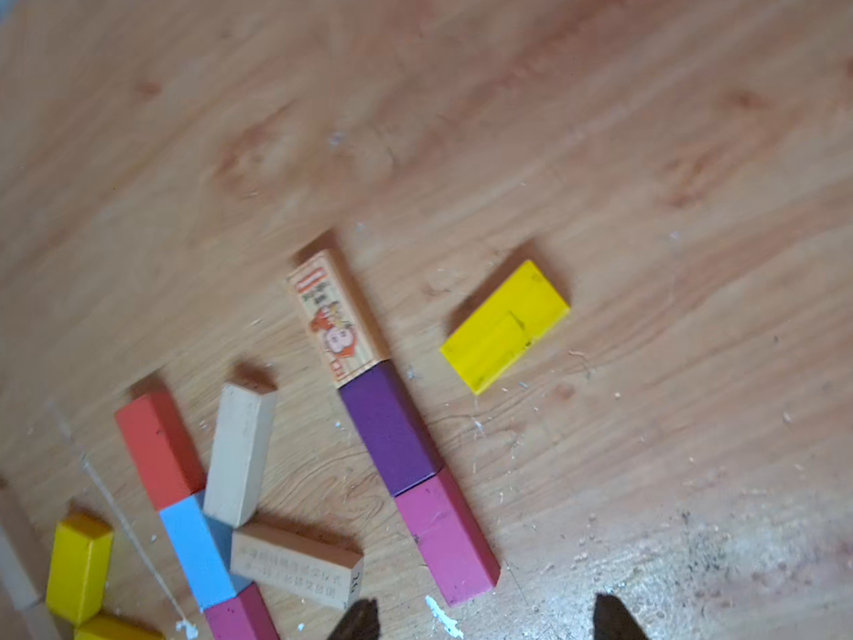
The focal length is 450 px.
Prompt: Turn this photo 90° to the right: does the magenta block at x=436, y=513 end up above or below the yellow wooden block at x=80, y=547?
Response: below

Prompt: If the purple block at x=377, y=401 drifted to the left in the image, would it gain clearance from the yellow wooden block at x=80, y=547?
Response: no

